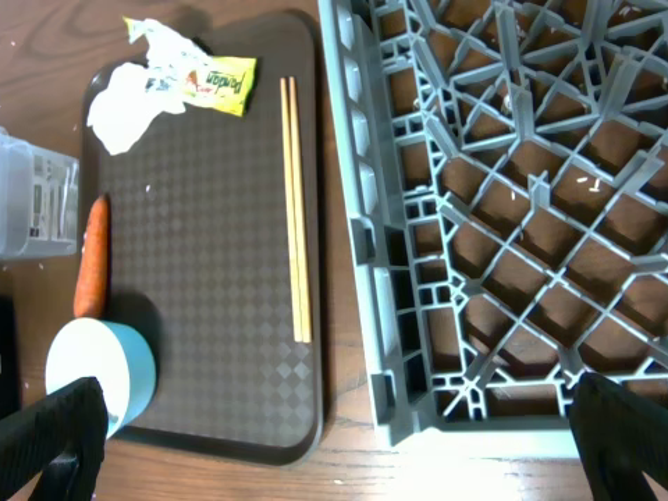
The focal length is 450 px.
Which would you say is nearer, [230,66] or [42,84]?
[230,66]

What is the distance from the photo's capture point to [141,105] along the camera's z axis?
1.548ft

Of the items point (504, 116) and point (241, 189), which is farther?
point (241, 189)

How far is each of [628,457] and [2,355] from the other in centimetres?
65.6

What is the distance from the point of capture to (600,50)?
298 millimetres

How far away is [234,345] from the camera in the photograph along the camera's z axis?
42.4 centimetres

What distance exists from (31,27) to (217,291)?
46.5 cm

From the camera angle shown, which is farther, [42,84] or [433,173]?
[42,84]

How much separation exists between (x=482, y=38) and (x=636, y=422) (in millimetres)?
328

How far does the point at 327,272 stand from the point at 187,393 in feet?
0.63

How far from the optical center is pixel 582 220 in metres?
0.31

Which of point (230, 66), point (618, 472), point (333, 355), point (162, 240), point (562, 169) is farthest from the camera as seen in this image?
point (162, 240)

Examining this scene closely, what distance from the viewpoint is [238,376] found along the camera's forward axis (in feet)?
1.38

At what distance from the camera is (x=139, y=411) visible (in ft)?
1.47

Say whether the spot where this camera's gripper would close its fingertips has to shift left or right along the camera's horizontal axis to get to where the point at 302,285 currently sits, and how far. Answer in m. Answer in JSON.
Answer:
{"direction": "left", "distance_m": 0.028}

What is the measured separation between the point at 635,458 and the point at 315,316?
0.32m

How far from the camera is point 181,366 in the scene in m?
0.45

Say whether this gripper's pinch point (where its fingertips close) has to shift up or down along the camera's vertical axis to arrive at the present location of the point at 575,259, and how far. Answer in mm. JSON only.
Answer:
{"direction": "up", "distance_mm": 28}

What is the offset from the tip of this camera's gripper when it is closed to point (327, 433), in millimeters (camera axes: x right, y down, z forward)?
(-7, 121, 289)

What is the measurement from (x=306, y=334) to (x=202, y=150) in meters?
0.21

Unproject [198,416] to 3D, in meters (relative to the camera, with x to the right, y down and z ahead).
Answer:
(-0.131, 0.160, 0.437)

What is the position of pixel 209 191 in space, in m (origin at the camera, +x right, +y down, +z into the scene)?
(-0.123, -0.058, 0.448)

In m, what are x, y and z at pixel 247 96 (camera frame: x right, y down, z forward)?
(-0.083, -0.147, 0.433)

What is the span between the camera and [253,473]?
1.354 feet

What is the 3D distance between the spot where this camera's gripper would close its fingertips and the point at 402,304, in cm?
25.0

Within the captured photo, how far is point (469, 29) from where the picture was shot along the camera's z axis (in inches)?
13.04

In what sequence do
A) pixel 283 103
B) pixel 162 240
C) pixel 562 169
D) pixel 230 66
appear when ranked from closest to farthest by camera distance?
pixel 562 169 < pixel 283 103 < pixel 230 66 < pixel 162 240
